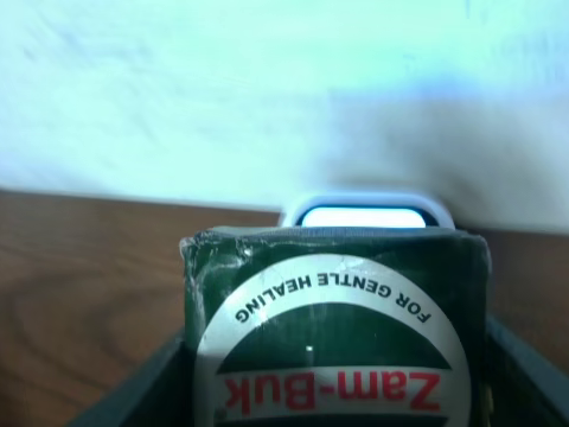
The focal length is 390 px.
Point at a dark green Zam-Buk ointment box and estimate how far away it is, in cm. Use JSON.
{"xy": [336, 312], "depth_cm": 6.8}
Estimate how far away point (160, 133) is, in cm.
25.2
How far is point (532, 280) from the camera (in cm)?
24.3
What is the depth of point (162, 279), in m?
0.279
